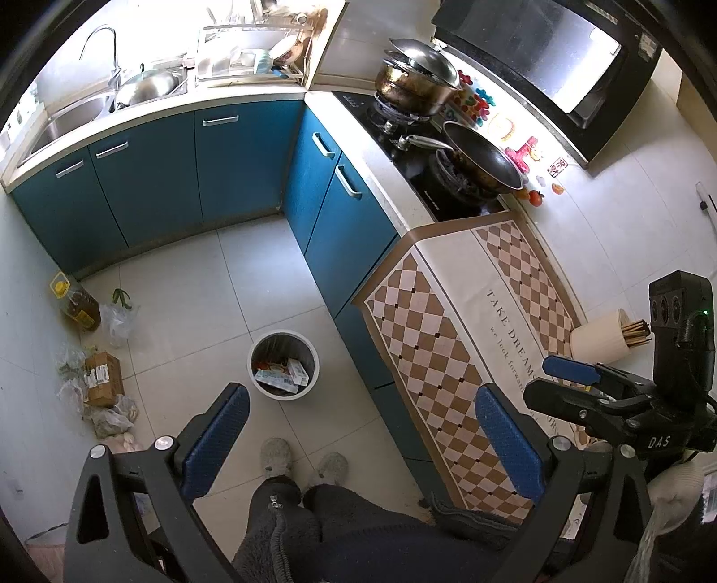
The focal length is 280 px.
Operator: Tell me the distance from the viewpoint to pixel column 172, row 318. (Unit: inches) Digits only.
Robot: 40
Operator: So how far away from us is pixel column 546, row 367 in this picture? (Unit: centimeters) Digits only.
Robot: 20
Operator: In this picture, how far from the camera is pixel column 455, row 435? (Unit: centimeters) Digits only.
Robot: 63
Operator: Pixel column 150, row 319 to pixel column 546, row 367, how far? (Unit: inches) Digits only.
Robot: 54
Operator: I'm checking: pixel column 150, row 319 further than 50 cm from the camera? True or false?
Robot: true
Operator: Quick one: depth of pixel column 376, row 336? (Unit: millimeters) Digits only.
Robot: 822
